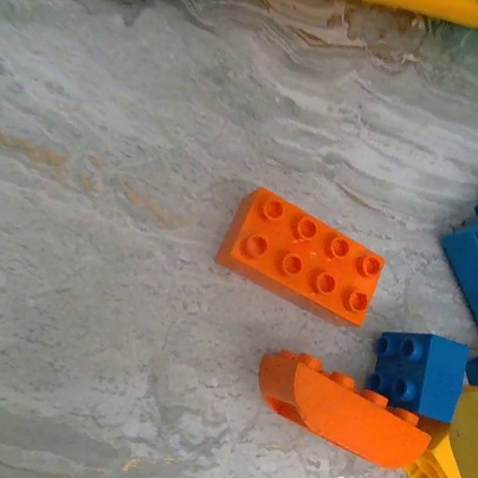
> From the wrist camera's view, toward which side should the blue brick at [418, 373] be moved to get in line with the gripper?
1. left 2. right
1
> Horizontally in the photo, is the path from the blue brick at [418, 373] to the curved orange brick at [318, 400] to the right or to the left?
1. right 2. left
2
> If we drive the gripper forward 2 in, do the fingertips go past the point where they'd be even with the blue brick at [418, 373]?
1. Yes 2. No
2
